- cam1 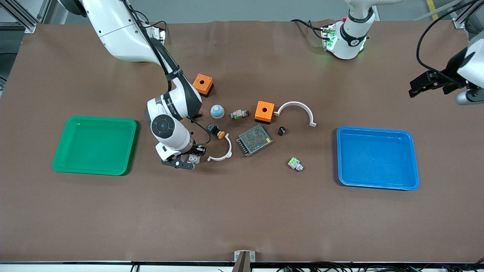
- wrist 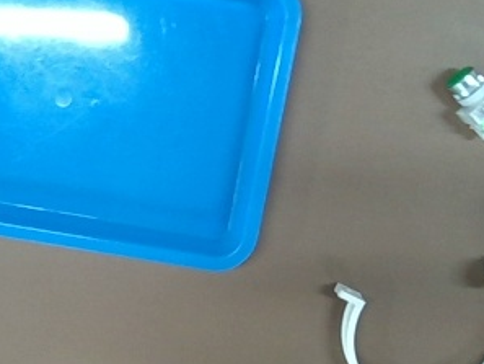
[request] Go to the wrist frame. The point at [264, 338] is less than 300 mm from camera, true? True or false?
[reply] false
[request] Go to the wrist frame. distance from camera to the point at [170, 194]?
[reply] 595 mm
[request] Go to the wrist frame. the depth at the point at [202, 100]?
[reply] 585 mm
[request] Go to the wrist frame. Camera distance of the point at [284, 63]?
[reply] 564 mm
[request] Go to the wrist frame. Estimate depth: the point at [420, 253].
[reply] 629 mm
